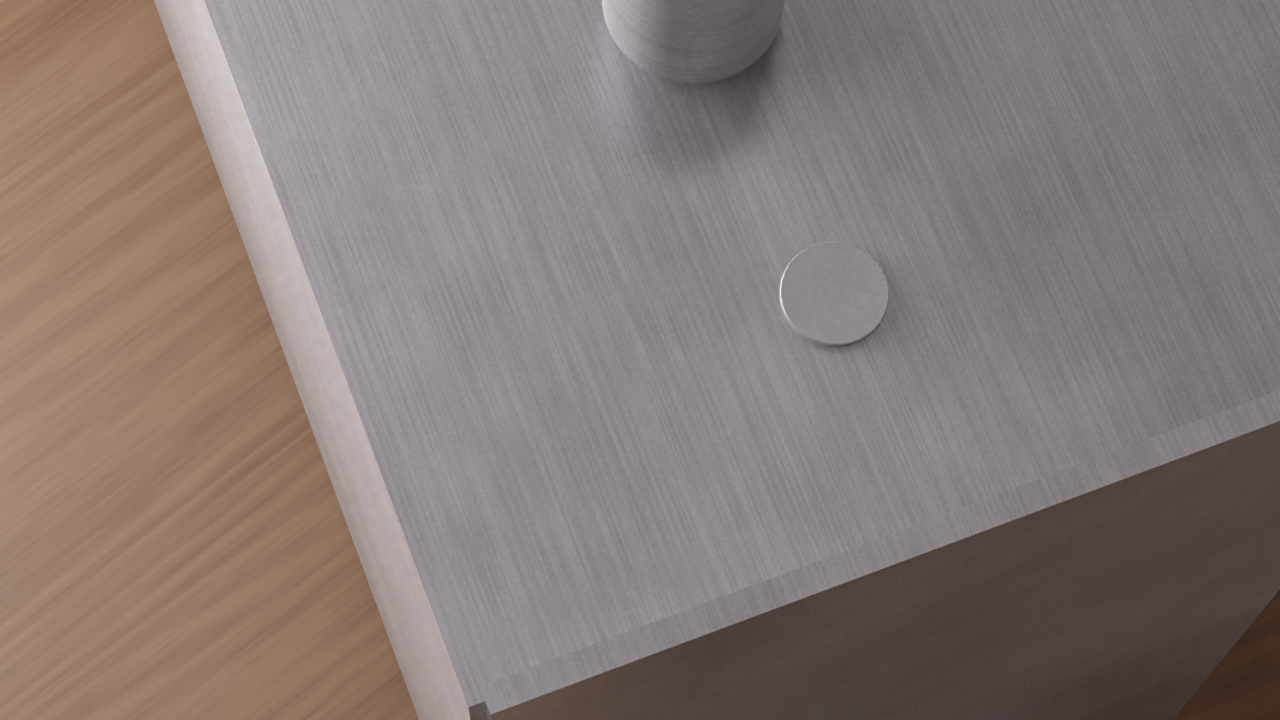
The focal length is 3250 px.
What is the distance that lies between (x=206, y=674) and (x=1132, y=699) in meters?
0.28

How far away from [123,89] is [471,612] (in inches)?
18.43

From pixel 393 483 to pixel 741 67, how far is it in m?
0.11

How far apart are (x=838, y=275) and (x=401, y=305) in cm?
8.9

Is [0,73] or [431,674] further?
[0,73]

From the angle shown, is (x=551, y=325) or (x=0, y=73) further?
(x=0, y=73)

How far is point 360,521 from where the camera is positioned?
87.8cm

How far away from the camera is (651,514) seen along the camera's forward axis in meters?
0.64

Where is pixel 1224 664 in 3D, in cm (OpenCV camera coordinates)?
(18.1, 9.4, 100.8)

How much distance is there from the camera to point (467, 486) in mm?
645

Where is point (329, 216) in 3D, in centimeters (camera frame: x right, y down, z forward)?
(-6.3, -2.9, 66.3)

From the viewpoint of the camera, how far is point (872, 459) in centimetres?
64.9

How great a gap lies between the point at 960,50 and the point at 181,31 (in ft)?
0.98

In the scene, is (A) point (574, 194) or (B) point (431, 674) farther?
(B) point (431, 674)

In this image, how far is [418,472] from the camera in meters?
0.65

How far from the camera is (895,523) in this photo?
645 mm

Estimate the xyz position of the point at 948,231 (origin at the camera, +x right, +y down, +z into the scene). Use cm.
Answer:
(6.3, -2.6, 66.4)

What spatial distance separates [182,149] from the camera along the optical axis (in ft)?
3.47

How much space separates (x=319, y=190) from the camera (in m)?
0.67

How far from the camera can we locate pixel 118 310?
40.93 inches

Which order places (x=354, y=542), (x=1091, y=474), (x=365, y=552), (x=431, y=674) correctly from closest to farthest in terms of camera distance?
1. (x=1091, y=474)
2. (x=431, y=674)
3. (x=365, y=552)
4. (x=354, y=542)

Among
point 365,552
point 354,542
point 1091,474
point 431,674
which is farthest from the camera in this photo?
point 354,542

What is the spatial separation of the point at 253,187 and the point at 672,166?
0.15m
